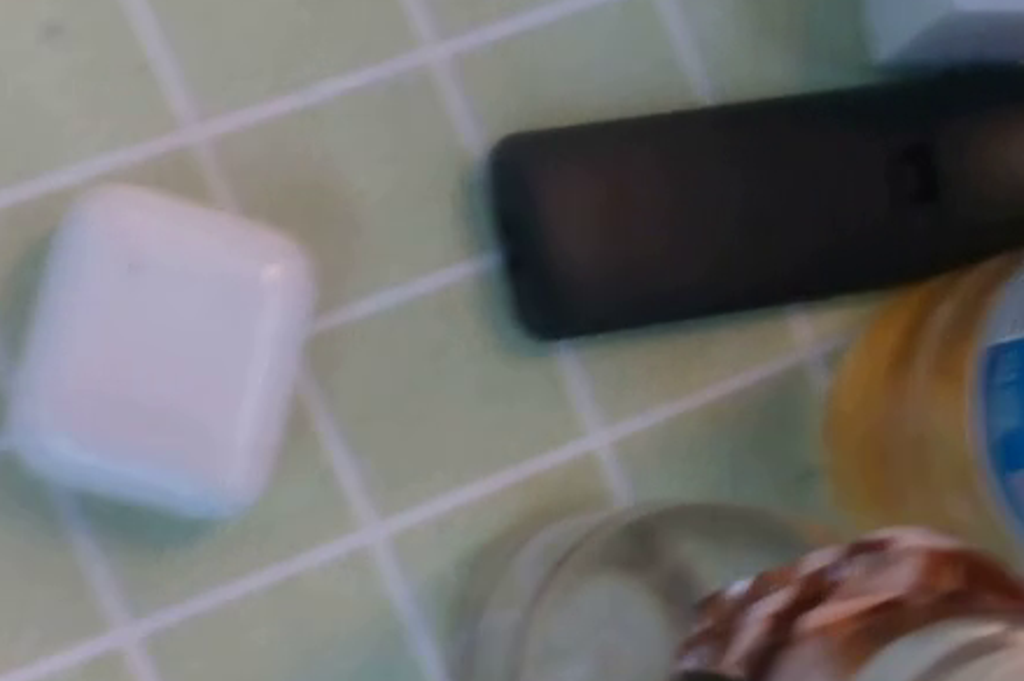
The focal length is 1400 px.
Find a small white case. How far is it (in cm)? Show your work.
Pixel: (176, 304)
Opposite edges: (123, 501), (202, 208)
Apparent span = sqrt((202 - 123)**2 + (501 - 208)**2) = 303 px
True span ~ 5.2 cm
Depth = focal length * true span / apparent span = 1400 * 5.2 / 303 = 24.0 cm
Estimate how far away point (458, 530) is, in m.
0.263
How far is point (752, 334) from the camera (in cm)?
27.5
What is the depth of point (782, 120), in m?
0.267
